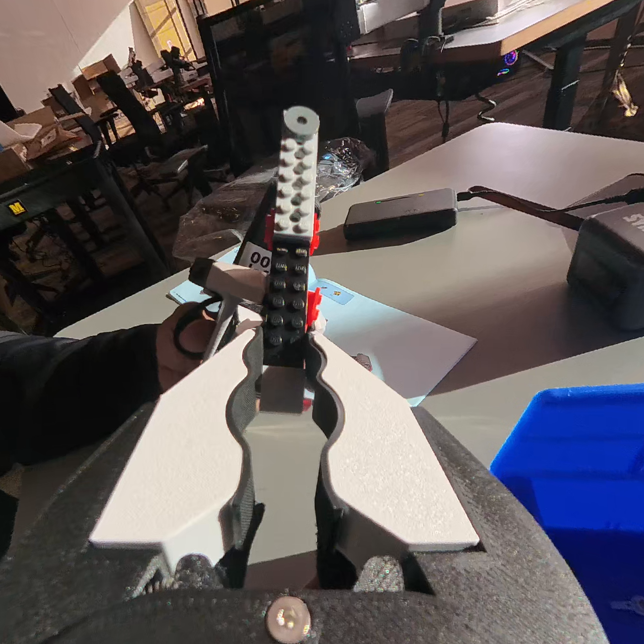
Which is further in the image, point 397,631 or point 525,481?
point 525,481

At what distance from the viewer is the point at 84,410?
30.4 cm

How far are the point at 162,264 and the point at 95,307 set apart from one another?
776 millimetres

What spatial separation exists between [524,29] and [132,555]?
1.288m

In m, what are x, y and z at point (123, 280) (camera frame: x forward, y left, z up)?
(2.403, 1.340, 0.269)

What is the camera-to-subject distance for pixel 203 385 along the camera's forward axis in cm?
9.7

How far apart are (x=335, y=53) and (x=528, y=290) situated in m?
1.154

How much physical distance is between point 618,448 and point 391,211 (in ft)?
1.200

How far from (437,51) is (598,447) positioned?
1223mm

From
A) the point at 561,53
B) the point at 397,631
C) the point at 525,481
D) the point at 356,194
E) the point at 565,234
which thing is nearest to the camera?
the point at 397,631

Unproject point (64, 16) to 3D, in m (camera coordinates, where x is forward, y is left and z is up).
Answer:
(5.131, 3.453, 4.000)

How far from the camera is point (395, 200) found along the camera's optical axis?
491 millimetres

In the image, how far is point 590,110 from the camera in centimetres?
152.0

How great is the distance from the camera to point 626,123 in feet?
4.827

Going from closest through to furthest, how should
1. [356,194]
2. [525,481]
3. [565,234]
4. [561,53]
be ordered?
[525,481] → [565,234] → [356,194] → [561,53]

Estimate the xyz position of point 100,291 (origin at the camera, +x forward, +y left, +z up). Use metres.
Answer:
(2.353, 1.475, 0.195)

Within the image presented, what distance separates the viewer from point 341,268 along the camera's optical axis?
0.445 meters

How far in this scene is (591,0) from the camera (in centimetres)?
106.0

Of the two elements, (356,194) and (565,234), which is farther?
(356,194)

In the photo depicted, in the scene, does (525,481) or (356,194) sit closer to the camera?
(525,481)

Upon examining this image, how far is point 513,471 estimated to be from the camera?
0.176 metres

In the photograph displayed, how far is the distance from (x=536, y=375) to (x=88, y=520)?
292 mm

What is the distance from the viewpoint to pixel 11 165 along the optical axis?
1918mm
